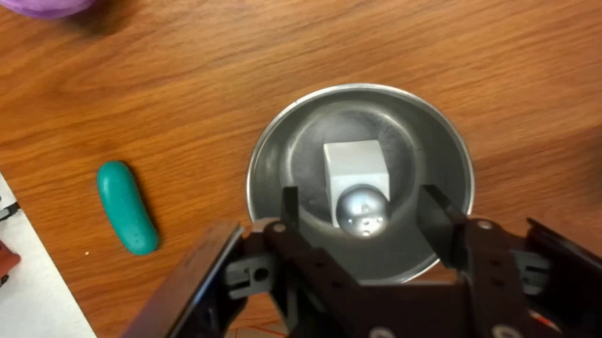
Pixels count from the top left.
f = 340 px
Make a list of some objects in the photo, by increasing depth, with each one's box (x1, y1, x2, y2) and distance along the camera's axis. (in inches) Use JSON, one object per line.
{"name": "silver ball", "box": [336, 185, 389, 238], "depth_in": 6.7}
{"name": "white block", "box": [324, 140, 389, 228], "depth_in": 7.6}
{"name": "metal bowl", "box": [246, 84, 475, 284], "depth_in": 8.7}
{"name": "teal oblong object", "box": [97, 161, 158, 255], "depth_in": 9.2}
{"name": "white paper", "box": [0, 174, 95, 338], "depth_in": 49.7}

